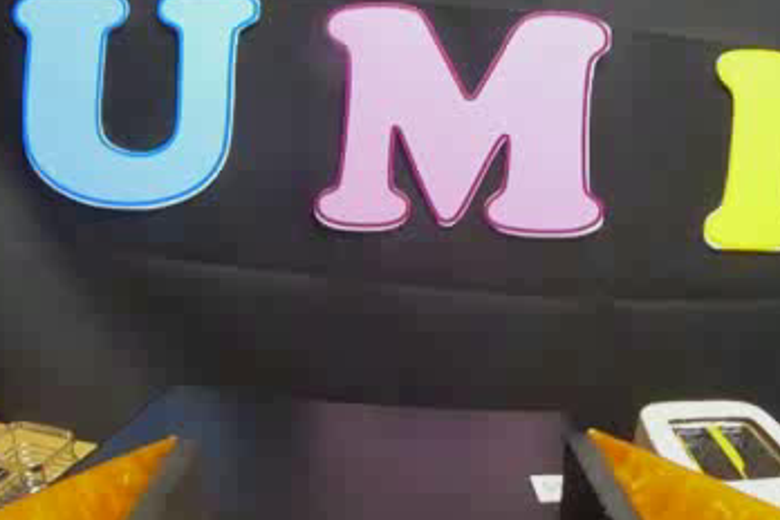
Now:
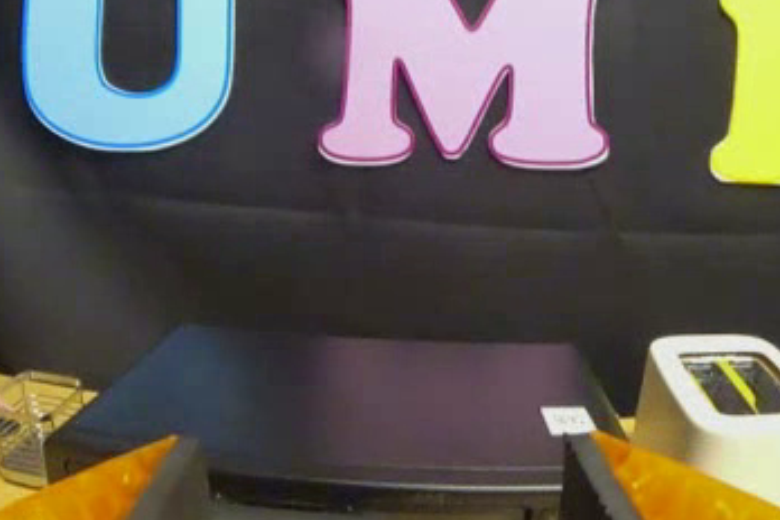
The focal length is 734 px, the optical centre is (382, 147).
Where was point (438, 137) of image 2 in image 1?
[434, 204]
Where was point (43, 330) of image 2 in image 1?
[35, 385]
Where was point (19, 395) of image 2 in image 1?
[10, 444]
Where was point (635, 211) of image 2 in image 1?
[628, 278]
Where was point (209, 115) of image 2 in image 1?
[207, 176]
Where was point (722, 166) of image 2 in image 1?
[716, 234]
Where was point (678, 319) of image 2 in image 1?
[668, 386]
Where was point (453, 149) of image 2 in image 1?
[449, 216]
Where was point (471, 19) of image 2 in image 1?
[469, 87]
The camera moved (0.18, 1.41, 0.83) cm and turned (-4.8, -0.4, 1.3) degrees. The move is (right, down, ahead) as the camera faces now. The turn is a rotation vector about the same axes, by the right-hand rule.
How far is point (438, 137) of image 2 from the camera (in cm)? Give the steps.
Match in image 1: (434, 204)
Lens distortion: too large to triangulate
Depth by eye ≈ 87.2 cm
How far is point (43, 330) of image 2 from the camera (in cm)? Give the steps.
Match in image 1: (35, 385)
Lens distortion: too large to triangulate
Depth by eye ≈ 83.7 cm
